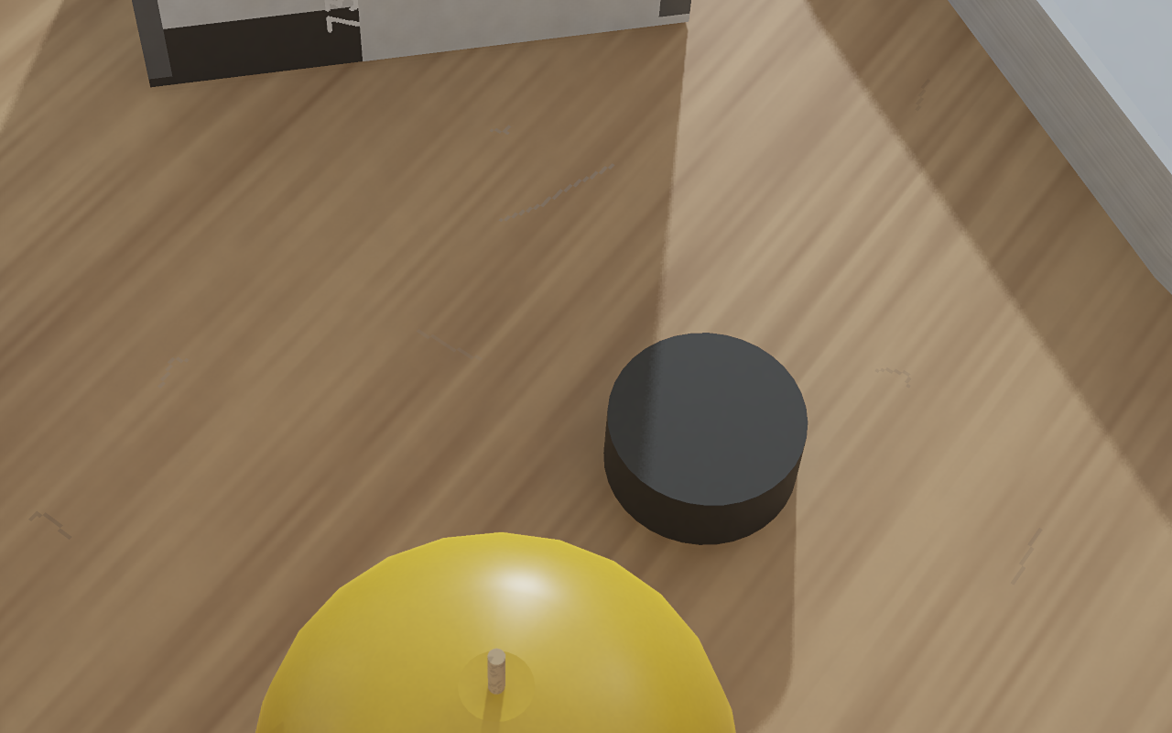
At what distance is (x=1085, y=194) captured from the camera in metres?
0.444

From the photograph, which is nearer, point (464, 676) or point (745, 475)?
point (464, 676)

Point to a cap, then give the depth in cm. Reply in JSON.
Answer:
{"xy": [704, 438], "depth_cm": 39.0}

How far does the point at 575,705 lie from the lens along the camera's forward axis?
0.303 m

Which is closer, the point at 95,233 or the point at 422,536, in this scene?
the point at 422,536

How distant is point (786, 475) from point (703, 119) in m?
0.098

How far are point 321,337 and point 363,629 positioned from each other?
0.379ft

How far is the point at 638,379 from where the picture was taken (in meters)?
0.396

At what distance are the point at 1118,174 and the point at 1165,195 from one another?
0.051ft

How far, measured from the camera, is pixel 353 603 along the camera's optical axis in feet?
1.051

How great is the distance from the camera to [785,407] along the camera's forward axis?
0.394 meters

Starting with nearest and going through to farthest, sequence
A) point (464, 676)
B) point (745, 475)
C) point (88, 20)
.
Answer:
1. point (464, 676)
2. point (745, 475)
3. point (88, 20)

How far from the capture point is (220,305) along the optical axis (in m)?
0.421

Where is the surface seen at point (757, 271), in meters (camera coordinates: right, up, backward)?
(0.035, 0.019, -0.430)

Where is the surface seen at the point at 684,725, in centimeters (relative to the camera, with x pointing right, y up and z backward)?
(1.5, -5.3, -31.1)

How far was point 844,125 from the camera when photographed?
45.1 centimetres

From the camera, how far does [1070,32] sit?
43.2cm

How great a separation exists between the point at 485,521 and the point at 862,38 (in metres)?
0.146
